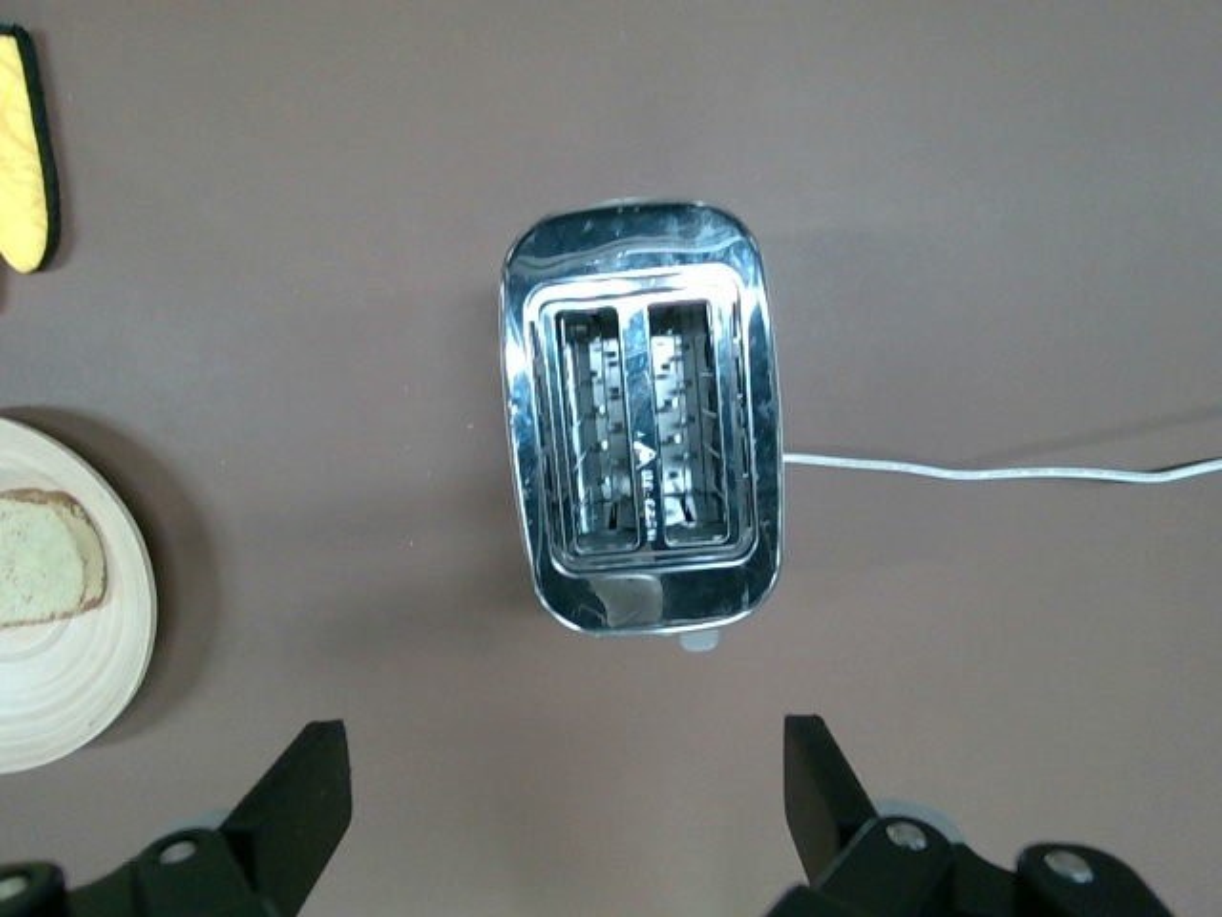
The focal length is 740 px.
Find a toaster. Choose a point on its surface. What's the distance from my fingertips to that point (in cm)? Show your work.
Where the fingertips would meet: at (566, 730), depth ≈ 16.4 cm
Toaster: at (642, 415), depth ≈ 42.4 cm
Ahead = object depth - fingertip depth = 42.4 - 16.4 = 26.0 cm
Right of the fingertips ≈ 2.6 cm
Down from the fingertips ≈ -8.6 cm
Straight-line distance = sqrt(ahead^2 + right^2 + down^2) = sqrt(26.0^2 + 2.6^2 + (-8.6)^2) = 27.5 cm
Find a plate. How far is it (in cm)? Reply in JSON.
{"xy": [58, 648], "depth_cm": 61.9}
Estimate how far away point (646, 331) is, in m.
0.42
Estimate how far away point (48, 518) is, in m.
0.59
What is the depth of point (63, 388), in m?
0.61
